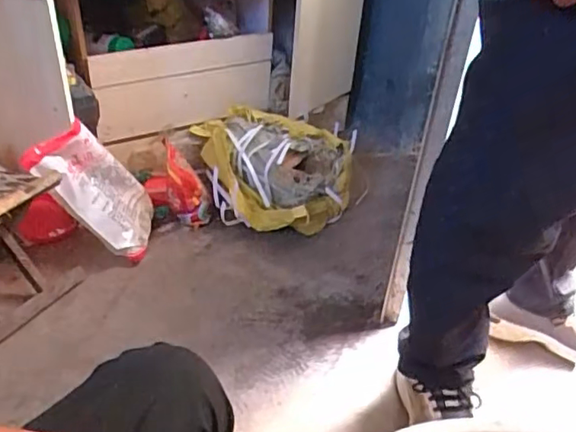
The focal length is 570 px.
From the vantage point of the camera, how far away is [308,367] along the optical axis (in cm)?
103.5

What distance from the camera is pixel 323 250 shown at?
1288 millimetres

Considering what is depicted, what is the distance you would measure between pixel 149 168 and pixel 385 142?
672 millimetres

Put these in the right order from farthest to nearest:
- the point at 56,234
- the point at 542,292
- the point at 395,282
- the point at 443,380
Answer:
the point at 56,234, the point at 395,282, the point at 542,292, the point at 443,380

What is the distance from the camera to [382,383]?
3.289ft

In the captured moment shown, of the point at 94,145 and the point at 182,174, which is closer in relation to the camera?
the point at 94,145

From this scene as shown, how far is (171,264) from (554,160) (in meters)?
0.822

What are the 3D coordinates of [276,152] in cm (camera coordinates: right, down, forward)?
(-2.8, -14.2, 130.3)

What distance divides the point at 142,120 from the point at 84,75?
184 mm

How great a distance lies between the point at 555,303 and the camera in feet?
3.340

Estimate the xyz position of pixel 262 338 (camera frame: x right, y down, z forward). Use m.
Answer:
(-0.050, 0.238, 1.095)

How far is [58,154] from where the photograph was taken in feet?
3.551

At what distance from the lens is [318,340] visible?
42.91 inches

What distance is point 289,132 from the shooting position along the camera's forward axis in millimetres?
1352

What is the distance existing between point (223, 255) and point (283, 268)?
14.5 cm

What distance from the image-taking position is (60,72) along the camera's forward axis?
3.531 feet

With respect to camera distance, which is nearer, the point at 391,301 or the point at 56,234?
the point at 391,301

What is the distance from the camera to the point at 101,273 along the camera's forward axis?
117.9 centimetres

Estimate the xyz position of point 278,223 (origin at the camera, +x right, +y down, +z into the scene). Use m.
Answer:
(-0.022, 0.018, 1.286)

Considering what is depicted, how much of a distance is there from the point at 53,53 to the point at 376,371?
818 millimetres

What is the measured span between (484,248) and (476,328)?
132mm

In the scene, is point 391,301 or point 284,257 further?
point 284,257

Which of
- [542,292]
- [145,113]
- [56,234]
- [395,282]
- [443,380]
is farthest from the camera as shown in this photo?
[145,113]
